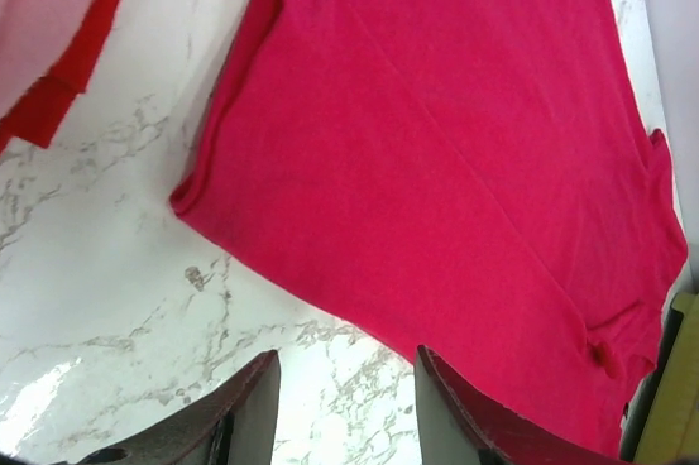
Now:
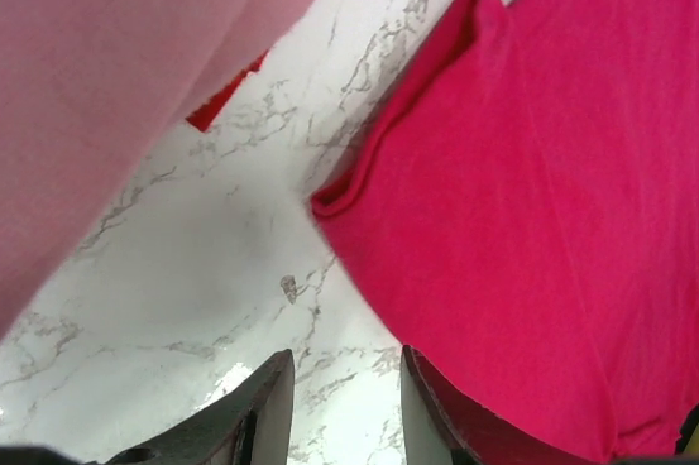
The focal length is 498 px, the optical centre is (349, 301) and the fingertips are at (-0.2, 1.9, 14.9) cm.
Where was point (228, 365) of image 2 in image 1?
[148, 353]
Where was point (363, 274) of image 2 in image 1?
[244, 252]
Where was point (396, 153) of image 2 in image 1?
[238, 135]
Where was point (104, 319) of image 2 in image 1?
[18, 324]
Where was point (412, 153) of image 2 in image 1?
[258, 130]
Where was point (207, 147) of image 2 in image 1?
[88, 163]
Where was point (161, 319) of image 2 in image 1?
[73, 319]
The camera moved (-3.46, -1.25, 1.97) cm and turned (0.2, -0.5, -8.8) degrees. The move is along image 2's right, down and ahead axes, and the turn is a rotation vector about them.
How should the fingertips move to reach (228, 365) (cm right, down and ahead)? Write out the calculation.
Same point in image 1: (148, 353)
Lens distortion: small
Corrected for the turn = (148, 353) rotated by (-0.2, 0.5, 8.8) degrees = (147, 324)
Disparity in x = 147 - 228 = -81 px
Pixels from centre = 147 - 349 = -202 px
Depth = (focal length × move right - pixels from centre × move ahead) / disparity = (498 × (-3.46) - (-202) × 1.97) / (-81) = (-1723.08 - (-397.94)) / (-81) = -1325.14 / (-81) = 16.4 cm
Right of the camera = (x - centre x) × depth / focal length = (228 - 349) × 16.4 / 498 = -4.0 cm
Down from the camera = (y - centre y) × depth / focal length = (365 - 301) × 16.4 / 498 = 2.1 cm
From the fingertips = (right, down, depth) - fingertips = (-4.0, 2.1, 16.4) - (-0.2, 1.9, 14.9) = (-3.8, 0.2, 1.5) cm
Would the fingertips close on that exact spot? maybe
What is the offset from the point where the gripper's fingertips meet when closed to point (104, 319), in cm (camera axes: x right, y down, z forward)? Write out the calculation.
Same point in image 1: (18, 324)
Lens distortion: small
Corrected for the turn = (18, 324) rotated by (-0.2, 0.5, 8.8) degrees = (24, 275)
Disparity in x = 24 - 104 = -80 px
Pixels from centre = 24 - 349 = -325 px
Depth = (focal length × move right - pixels from centre × move ahead) / disparity = (498 × (-3.46) - (-325) × 1.97) / (-80) = (-1723.08 - (-640.25)) / (-80) = -1082.83 / (-80) = 13.5 cm
Right of the camera = (x - centre x) × depth / focal length = (104 - 349) × 13.5 / 498 = -6.6 cm
Down from the camera = (y - centre y) × depth / focal length = (319 - 301) × 13.5 / 498 = 0.5 cm
From the fingertips = (right, down, depth) - fingertips = (-6.6, 0.5, 13.5) - (-0.2, 1.9, 14.9) = (-6.4, -1.4, -1.4) cm
Would the fingertips close on that exact spot? no
